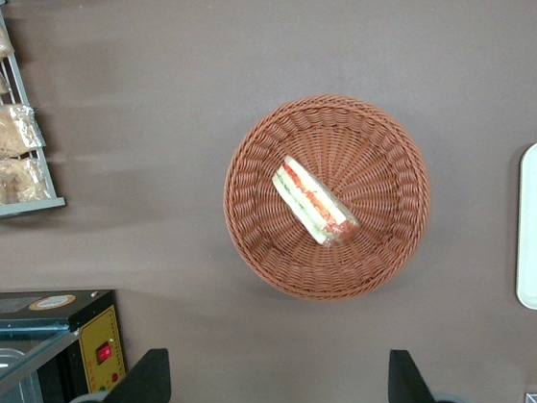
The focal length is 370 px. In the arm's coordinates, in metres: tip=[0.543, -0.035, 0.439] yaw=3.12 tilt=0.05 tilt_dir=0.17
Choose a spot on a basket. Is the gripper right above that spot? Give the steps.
Basket: at (384, 260)
Spot straight below the gripper: (311, 233)
Offset right in the picture ~ 0.107 m
Offset up in the picture ~ -0.058 m
Picture right, in the arm's axes = (cos(yaw), sin(yaw)) = (cos(3.12), sin(3.12)) = (-1.000, 0.022)
Picture up, in the arm's axes = (-sin(yaw), cos(yaw)) = (-0.022, -1.000)
Move = offset right * picture right + offset up * picture up = 0.107 * (-1.000, 0.022) + (-0.058) * (-0.022, -1.000) = (-0.106, 0.060) m
Target = tip + move = (0.543, -0.035) + (-0.106, 0.060) = (0.437, 0.025) m
Length of the move = sqrt((-0.106)**2 + 0.060**2) = 0.122 m
Lined up (within 0.02 m)? 0.122 >= 0.02, so no
